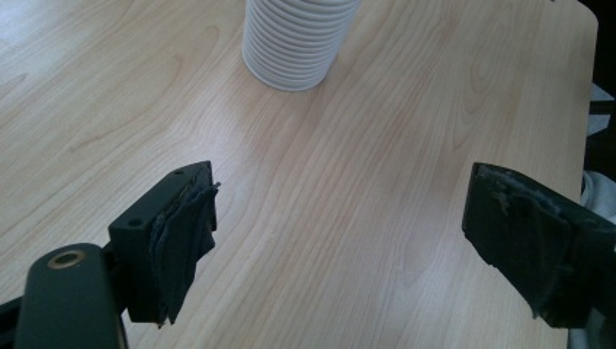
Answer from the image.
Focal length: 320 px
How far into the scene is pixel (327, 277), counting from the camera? Roughly 19.9 cm.
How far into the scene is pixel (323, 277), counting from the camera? Roughly 19.8 cm.
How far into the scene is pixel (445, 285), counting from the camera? Roughly 21.7 cm.
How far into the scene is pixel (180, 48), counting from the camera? Roughly 23.6 cm.
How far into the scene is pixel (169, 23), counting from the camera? Roughly 24.3 cm.
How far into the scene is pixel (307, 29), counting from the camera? Roughly 19.3 cm.
